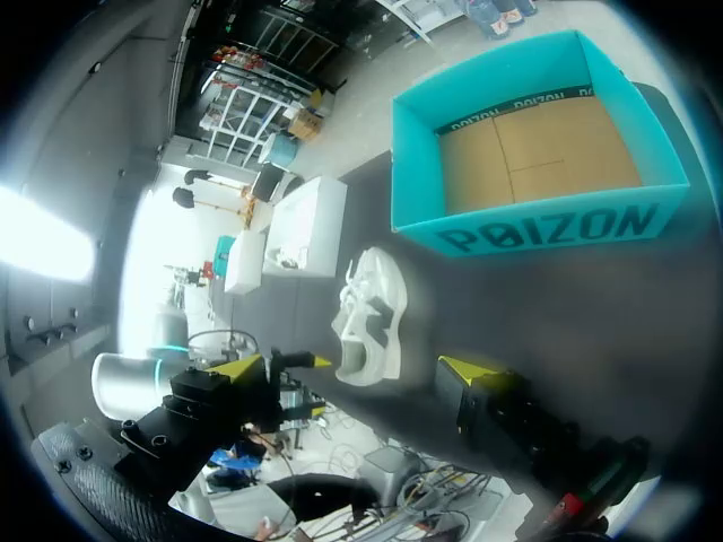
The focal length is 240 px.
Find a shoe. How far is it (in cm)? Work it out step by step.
Position in the image: (373, 298)
Endpoints: (362, 385), (376, 248)
Size in pixels = √((376 - 362)² + (385 - 248)²) = 138 px
True size ≈ 27.7 cm
Distance = focal length × true size / size in pixels = 240 × 27.7 / 138 = 48.2 cm
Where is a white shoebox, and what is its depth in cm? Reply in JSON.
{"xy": [292, 247], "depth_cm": 75.4}
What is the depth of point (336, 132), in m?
2.55
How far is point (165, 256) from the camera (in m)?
3.40
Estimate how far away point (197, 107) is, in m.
3.38
